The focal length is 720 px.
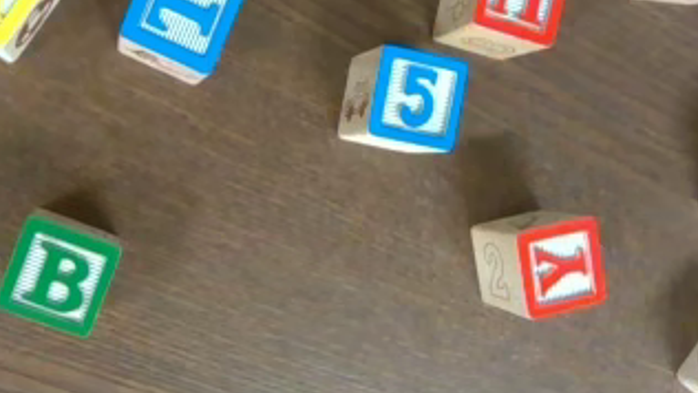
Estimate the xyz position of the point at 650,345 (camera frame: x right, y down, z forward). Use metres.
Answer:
(0.118, 0.060, 0.309)

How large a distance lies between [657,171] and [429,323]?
0.363ft

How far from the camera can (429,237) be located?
0.908ft

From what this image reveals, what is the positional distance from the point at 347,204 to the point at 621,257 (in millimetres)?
115

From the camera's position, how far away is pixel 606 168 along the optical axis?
30.0cm

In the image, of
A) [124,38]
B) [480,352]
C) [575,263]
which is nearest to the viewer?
[124,38]

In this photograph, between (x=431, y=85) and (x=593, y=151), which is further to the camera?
(x=593, y=151)

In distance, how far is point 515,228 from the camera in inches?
10.32

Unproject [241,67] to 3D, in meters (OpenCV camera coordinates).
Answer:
(-0.038, -0.045, 0.251)

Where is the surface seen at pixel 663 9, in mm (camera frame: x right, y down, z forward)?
(120, -72, 304)

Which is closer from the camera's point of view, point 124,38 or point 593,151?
point 124,38

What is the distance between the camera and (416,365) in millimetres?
277

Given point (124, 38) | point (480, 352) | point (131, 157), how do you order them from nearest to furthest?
point (124, 38) → point (131, 157) → point (480, 352)

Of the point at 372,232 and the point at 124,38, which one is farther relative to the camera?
the point at 372,232

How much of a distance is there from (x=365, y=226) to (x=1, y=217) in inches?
5.08

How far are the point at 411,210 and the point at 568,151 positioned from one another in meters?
0.07

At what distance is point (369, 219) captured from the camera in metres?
0.27

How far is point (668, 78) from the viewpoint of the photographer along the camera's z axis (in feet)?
1.00

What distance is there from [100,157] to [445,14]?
5.20 inches

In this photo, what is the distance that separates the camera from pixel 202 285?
0.25 metres

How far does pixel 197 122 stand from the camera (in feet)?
0.81

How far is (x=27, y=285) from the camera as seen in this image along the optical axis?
20.2cm

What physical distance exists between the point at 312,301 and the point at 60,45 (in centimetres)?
12.6
